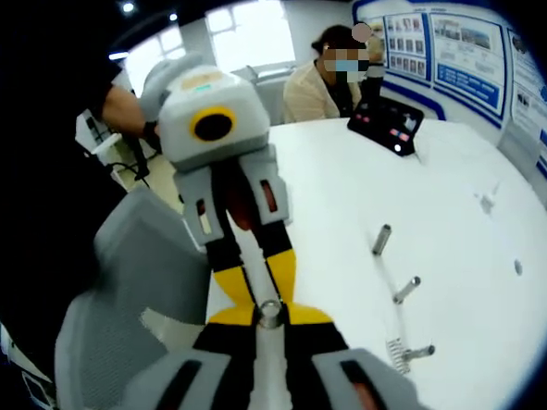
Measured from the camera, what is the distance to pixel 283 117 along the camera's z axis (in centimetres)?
91.6

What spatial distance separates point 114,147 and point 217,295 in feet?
11.265

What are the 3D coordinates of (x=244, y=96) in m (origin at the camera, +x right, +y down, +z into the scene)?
(-0.016, -0.060, 0.095)

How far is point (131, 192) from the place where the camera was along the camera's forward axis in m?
0.220

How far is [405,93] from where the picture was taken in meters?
2.148

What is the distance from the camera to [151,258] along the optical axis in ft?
0.768

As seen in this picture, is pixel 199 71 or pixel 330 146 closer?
pixel 199 71

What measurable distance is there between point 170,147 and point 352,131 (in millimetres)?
568

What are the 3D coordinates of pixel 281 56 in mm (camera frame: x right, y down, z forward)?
(184, -3155, 3253)

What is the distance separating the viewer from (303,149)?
49.5cm

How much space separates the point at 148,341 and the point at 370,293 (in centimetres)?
31.8

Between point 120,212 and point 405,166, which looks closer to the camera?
point 120,212

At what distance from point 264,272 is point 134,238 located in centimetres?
19.1

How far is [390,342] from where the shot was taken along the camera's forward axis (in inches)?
6.10

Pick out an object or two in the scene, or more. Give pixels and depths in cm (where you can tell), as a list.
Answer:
- person (329,71): 59.9 cm
- spring (268,313)

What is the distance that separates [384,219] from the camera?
0.289m

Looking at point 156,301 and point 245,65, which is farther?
point 245,65

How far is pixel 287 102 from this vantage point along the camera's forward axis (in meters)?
0.773
